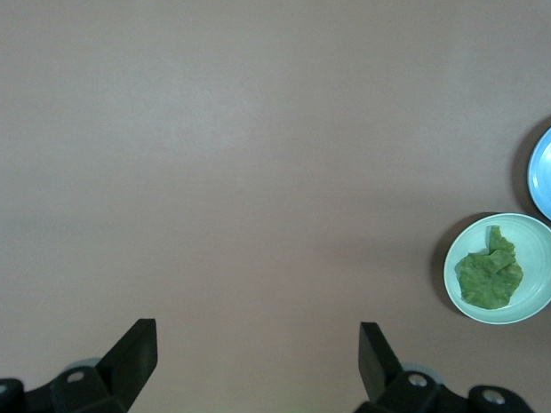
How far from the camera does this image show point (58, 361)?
692 millimetres

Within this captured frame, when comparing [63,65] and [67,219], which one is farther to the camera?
[67,219]

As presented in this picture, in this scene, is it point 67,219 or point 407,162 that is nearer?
point 407,162

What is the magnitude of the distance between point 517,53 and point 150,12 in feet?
1.99

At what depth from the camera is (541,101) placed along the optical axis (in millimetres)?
559

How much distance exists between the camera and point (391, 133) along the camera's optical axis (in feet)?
1.91

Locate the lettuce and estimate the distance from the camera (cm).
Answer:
(490, 272), 59.1 cm

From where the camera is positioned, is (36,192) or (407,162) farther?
(36,192)

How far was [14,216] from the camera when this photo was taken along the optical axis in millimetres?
649

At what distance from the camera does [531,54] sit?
54.9 centimetres

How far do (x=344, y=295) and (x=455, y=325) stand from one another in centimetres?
21.4

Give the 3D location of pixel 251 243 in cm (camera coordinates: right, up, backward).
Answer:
(-4.4, -6.8, -62.8)

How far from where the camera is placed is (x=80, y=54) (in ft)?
1.95

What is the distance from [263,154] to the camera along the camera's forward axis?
602 millimetres

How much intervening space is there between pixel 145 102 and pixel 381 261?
1.653 feet

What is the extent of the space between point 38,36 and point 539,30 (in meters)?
0.83

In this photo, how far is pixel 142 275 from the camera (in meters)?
0.65

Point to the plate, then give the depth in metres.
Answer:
(539, 246), 0.581 metres

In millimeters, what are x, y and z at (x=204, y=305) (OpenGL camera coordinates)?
(-134, -187, -652)
